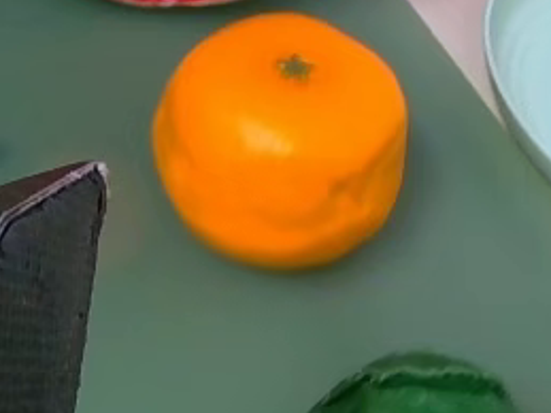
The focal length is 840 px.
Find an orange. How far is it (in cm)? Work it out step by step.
Pixel: (281, 118)
Endpoints: (162, 101), (400, 181)
Size in pixels = sqrt((400 - 162)**2 + (181 - 101)**2) = 251 px
True size ~ 7.0 cm
Depth = focal length * true size / size in pixels = 840 * 7.0 / 251 = 23.4 cm
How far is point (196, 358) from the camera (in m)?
0.230
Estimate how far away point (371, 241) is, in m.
0.267
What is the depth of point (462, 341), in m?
0.247
